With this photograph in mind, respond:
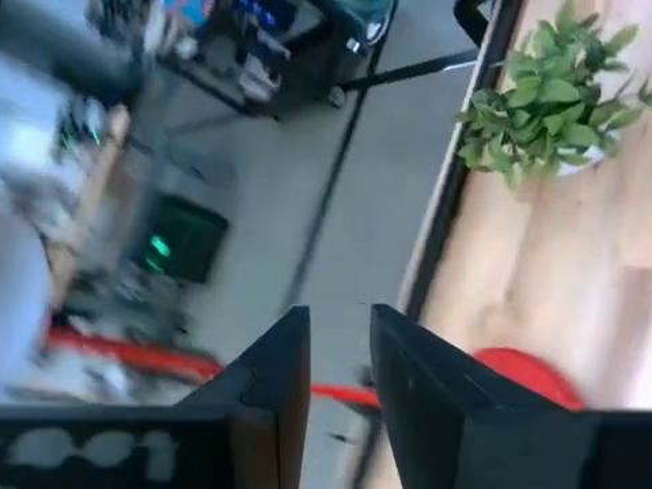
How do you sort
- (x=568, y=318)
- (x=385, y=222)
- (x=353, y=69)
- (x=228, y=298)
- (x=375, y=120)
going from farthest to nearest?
(x=228, y=298), (x=353, y=69), (x=375, y=120), (x=385, y=222), (x=568, y=318)

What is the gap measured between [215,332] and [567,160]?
8.182ft

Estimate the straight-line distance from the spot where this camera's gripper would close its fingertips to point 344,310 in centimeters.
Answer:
180.9

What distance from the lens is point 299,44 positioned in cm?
259.4

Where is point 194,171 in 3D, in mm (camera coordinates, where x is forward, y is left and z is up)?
(3277, 992, 548)

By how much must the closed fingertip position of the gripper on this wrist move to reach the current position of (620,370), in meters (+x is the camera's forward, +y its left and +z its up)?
(0.284, -0.252, -0.090)

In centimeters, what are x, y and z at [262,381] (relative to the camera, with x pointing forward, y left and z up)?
(6.7, 1.0, -2.1)

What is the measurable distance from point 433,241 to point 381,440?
257 mm

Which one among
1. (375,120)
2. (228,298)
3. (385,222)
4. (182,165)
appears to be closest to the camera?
(385,222)

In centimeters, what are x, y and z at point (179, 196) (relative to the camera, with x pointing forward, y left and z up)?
(297.6, 100.5, 33.1)

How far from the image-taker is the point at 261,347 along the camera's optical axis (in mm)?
81

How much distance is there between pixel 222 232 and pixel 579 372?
2.675 m

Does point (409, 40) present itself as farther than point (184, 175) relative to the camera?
No

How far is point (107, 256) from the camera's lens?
276.8cm

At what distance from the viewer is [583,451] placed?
0.039 m

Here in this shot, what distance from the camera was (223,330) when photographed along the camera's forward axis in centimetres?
258.3

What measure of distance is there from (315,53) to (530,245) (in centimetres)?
222.0

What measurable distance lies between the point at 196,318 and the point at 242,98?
4.864 feet

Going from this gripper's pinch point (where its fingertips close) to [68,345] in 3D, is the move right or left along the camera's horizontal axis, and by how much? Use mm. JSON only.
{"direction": "left", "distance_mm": 208}

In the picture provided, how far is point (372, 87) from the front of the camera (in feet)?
7.507

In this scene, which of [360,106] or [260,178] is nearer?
[360,106]

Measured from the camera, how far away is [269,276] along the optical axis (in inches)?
94.37

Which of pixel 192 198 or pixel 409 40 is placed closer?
pixel 409 40

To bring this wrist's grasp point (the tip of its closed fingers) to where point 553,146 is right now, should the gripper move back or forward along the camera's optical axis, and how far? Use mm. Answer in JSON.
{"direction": "forward", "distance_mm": 274}

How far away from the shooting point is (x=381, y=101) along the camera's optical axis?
2.198 m

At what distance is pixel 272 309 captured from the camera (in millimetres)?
2291

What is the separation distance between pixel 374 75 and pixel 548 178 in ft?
6.510
